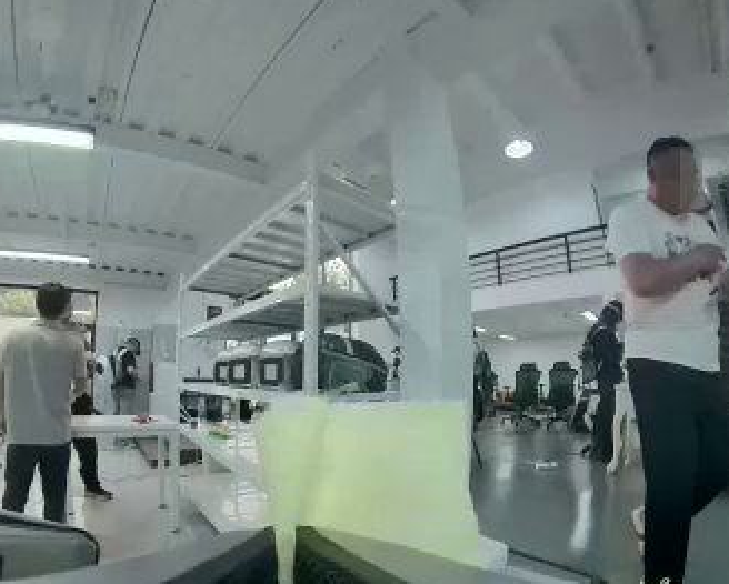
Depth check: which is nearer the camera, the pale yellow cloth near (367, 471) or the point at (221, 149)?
It looks like the pale yellow cloth near (367, 471) is nearer.
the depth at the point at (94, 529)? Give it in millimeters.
About 1404 millimeters.
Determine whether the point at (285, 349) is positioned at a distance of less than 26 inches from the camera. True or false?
False
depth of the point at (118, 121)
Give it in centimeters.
203.9 centimeters or so.
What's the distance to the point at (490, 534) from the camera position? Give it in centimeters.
Approximately 176.0 centimeters.
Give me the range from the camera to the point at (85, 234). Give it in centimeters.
Around 336.3 centimeters.
